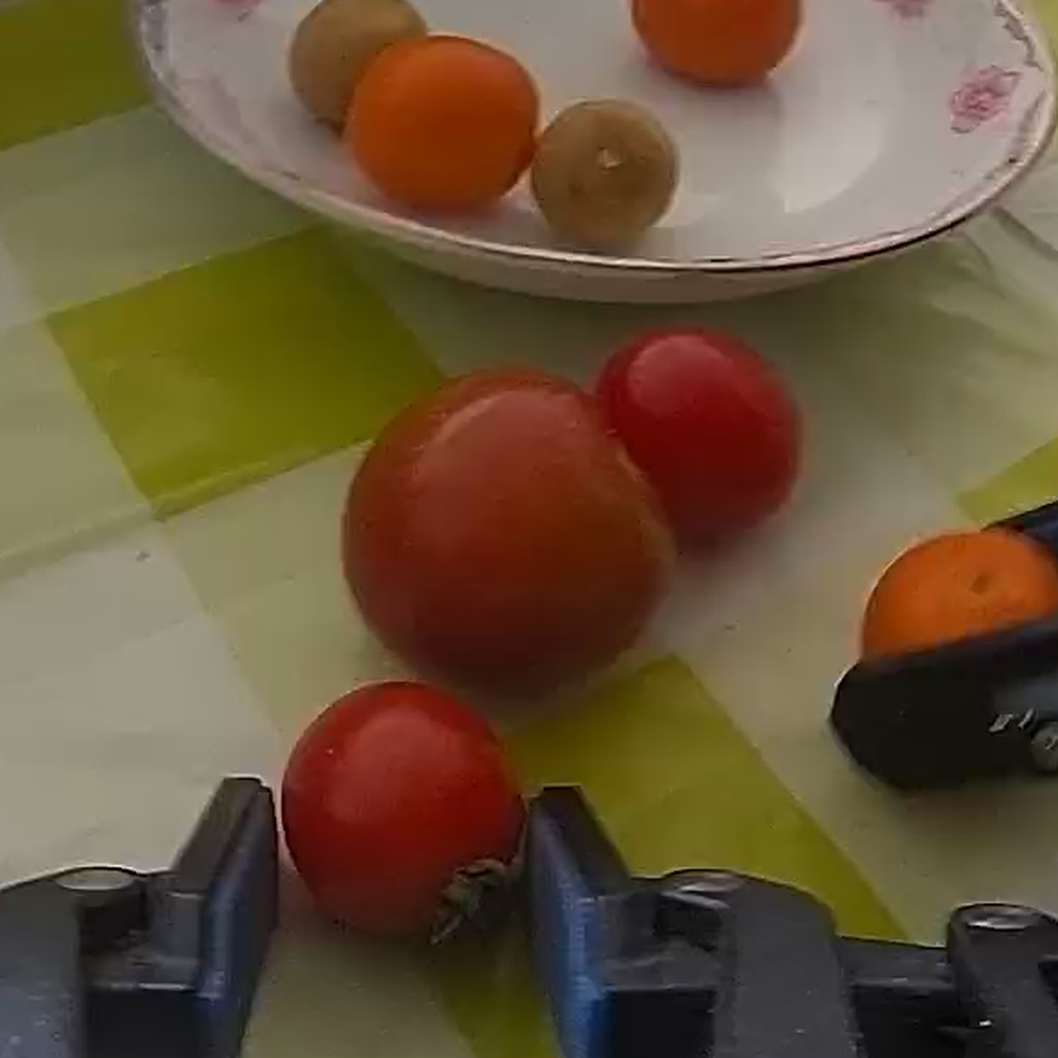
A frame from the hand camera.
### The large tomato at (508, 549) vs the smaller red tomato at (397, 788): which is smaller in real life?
smaller red tomato

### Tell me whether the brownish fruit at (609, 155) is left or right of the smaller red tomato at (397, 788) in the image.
right

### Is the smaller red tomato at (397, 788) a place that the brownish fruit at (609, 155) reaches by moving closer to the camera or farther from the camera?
closer

